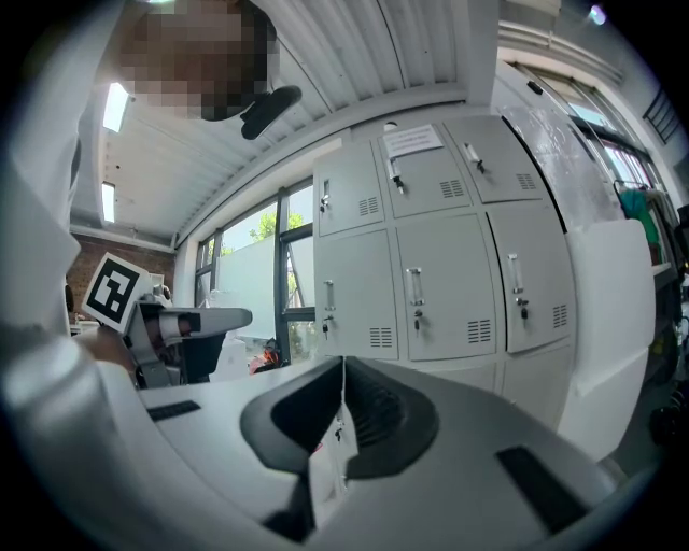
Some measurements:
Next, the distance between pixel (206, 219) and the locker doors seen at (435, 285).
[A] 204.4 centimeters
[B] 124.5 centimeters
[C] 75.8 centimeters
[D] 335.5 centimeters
D
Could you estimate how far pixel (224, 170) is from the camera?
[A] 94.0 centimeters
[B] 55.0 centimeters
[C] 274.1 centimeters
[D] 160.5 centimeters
D
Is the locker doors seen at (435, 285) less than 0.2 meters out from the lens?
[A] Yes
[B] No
B
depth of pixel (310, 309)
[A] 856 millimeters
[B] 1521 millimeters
B
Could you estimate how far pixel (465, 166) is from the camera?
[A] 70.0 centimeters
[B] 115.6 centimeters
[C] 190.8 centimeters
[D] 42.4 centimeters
D
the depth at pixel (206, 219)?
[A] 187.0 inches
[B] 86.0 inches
B
